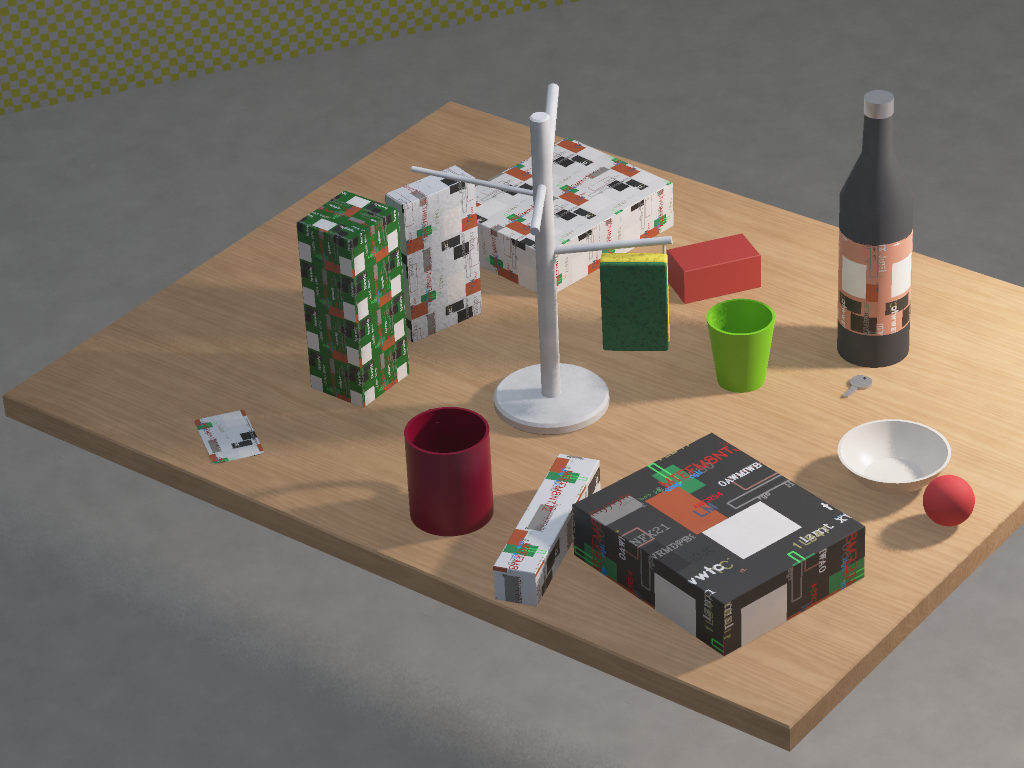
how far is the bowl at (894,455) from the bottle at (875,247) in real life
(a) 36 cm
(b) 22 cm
b
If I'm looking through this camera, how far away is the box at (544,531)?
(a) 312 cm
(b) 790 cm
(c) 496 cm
a
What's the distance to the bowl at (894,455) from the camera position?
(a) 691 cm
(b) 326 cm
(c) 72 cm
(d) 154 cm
b
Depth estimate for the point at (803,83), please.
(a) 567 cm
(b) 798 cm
a
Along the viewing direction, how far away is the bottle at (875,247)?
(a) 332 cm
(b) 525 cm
a
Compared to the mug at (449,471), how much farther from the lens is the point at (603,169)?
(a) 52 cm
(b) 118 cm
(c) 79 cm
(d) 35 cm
a
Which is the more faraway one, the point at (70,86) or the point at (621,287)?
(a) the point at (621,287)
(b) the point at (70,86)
b
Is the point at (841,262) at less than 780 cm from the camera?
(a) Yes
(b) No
a
